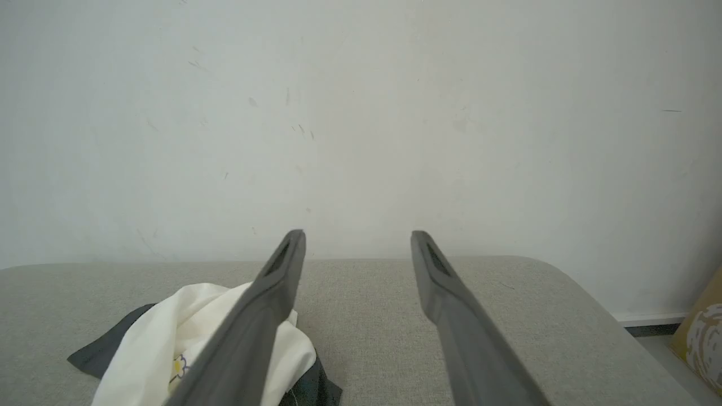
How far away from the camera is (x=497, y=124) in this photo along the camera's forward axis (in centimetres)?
47.6

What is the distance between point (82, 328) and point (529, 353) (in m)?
0.53

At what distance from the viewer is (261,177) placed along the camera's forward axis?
1.763 feet

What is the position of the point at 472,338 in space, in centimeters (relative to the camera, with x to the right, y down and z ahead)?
(2.6, 3.1, 6.3)

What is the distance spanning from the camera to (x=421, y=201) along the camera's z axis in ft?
1.79

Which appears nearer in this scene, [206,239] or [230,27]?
[230,27]

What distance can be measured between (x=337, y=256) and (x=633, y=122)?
1.986ft

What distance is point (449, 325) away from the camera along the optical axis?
0.226 feet

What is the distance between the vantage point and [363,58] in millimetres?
440

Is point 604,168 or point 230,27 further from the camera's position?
point 604,168

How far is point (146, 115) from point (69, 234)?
392 millimetres

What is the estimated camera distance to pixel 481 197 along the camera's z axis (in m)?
0.54

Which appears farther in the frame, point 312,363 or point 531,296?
point 531,296

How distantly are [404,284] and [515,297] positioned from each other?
0.15m

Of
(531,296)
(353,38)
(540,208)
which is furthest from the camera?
(540,208)

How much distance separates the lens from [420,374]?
271 mm

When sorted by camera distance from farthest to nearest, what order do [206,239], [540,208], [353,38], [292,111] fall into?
[206,239], [540,208], [292,111], [353,38]

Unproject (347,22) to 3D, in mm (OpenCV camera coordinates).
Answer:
(-16, -275, 419)

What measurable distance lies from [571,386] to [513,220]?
1.136 feet

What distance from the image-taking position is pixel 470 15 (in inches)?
16.06

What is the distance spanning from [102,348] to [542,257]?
0.74m

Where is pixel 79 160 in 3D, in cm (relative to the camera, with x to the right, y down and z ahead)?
(-55.8, -8.5, 53.8)

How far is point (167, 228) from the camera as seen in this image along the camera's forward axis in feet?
1.97
